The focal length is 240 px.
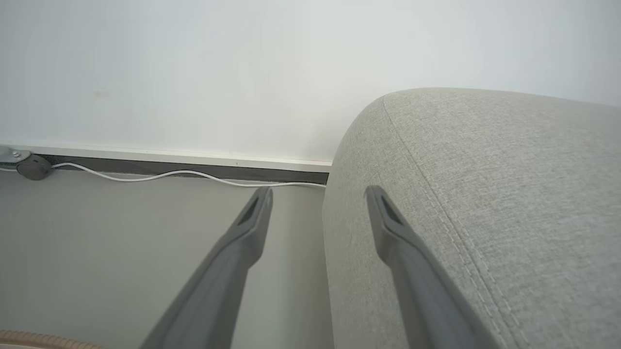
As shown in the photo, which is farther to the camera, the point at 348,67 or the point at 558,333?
the point at 348,67

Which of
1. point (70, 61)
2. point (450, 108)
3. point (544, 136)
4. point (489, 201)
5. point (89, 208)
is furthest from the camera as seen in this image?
point (89, 208)

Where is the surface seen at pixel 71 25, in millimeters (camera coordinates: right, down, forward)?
(-358, -223, 339)

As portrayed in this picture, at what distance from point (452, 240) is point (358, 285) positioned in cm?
8.3

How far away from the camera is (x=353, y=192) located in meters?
0.22

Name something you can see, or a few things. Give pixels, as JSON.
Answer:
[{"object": "white cable", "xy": [169, 173]}]

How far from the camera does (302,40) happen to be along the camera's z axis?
365mm

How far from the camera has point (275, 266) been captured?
1.317ft

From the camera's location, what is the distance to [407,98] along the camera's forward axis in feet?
0.80

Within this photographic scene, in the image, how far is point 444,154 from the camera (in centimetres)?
16.8

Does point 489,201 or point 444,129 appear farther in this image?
point 444,129

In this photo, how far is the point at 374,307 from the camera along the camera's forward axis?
0.506 ft

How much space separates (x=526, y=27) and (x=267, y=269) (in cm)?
55.3

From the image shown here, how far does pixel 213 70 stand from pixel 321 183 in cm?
30.8

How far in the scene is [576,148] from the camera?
152mm

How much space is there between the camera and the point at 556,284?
0.317ft

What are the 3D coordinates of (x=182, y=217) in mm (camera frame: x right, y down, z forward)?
(-241, 85, 452)

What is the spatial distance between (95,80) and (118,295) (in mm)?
356
